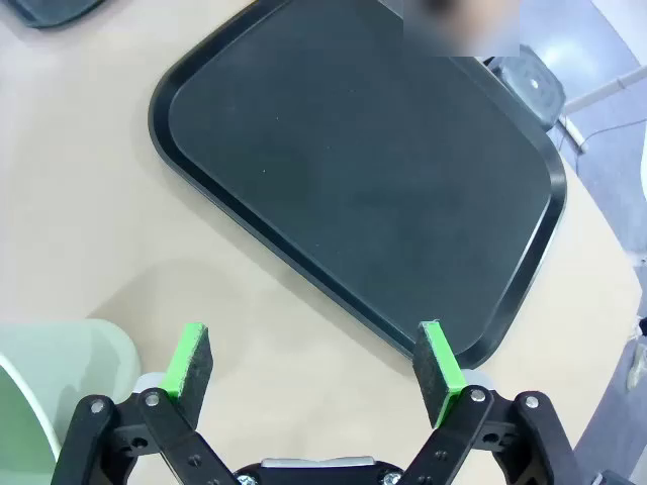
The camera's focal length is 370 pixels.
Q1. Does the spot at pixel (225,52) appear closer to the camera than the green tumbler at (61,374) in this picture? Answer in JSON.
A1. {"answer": false}

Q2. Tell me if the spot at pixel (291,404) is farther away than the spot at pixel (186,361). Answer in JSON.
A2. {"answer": true}

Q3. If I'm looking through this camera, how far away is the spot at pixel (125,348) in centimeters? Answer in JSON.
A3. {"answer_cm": 23}

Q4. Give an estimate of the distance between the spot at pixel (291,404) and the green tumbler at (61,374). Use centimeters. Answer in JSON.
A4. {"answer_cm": 18}

